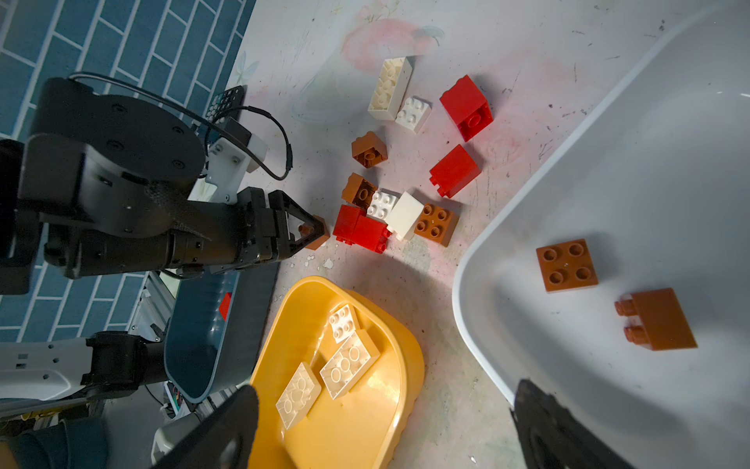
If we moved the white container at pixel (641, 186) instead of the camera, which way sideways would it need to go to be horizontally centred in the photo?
left
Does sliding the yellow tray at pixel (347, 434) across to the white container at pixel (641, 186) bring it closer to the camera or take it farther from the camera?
closer
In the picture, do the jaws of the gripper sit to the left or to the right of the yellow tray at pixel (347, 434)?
right
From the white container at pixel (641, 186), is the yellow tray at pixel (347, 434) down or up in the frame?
down
